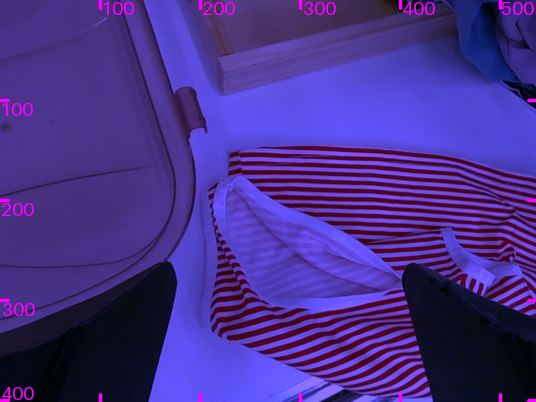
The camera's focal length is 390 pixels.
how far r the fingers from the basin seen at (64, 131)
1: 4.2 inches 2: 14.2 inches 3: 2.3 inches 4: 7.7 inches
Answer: 2
